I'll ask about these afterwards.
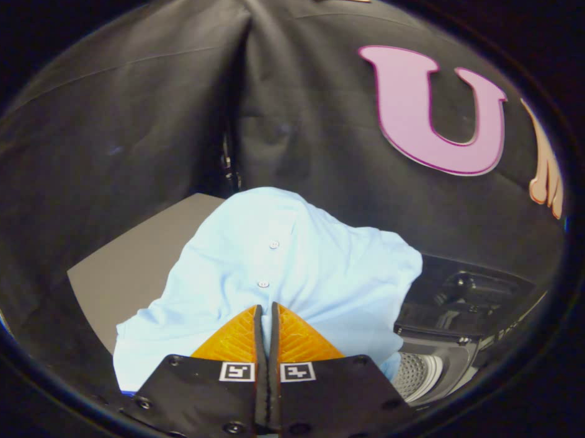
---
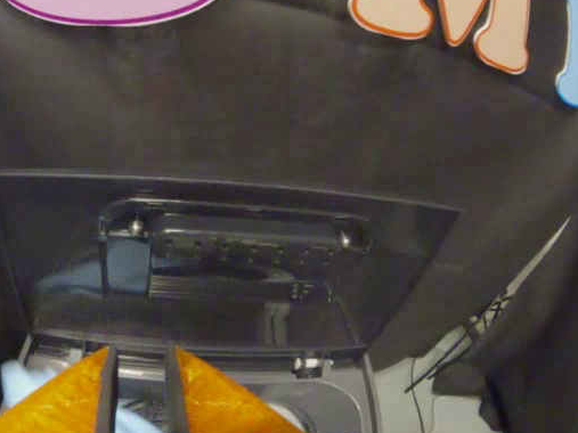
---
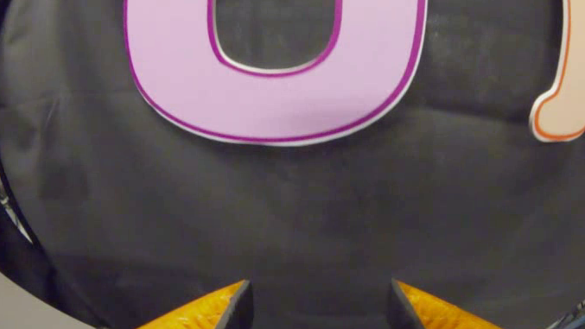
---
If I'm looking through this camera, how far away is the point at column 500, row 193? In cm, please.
24.2 cm
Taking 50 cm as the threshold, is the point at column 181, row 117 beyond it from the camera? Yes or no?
no
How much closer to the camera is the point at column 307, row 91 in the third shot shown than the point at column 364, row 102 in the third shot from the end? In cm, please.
8.6 cm
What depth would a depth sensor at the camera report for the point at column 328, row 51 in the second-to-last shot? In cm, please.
35.7 cm
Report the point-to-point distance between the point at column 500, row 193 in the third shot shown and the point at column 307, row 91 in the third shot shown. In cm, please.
23.4 cm
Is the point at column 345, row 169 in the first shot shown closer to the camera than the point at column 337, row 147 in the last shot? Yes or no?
no
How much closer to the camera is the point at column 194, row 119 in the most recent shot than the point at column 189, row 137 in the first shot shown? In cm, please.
4.0 cm
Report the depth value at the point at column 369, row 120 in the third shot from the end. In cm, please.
32.3 cm
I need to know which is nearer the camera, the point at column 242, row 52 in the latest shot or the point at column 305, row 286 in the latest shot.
the point at column 242, row 52 in the latest shot
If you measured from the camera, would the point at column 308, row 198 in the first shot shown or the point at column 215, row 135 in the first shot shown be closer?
the point at column 215, row 135 in the first shot shown
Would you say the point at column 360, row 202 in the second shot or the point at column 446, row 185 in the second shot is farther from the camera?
the point at column 446, row 185 in the second shot
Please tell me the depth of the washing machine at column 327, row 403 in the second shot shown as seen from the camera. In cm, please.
34.8 cm
